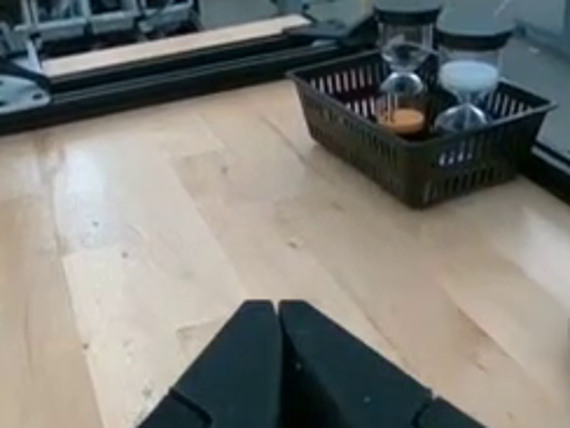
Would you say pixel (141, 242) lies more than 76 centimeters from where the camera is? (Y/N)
N
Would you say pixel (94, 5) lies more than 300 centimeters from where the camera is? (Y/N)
N
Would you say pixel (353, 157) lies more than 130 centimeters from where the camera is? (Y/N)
N
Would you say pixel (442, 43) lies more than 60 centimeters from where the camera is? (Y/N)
N
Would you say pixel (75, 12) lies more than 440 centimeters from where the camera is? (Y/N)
N
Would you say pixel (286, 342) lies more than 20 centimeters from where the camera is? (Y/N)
N
